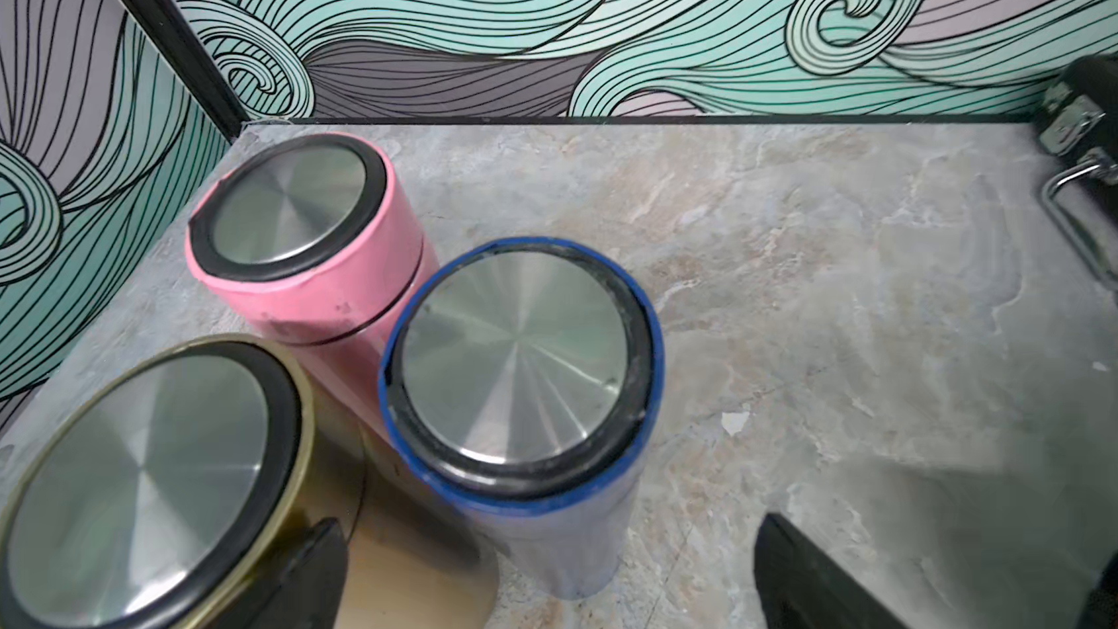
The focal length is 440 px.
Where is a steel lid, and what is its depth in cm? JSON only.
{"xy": [520, 381], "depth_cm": 9.2}
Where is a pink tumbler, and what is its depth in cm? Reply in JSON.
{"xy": [308, 247], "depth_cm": 12.3}
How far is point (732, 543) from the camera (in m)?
0.26
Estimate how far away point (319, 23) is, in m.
0.51
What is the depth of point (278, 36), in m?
0.53
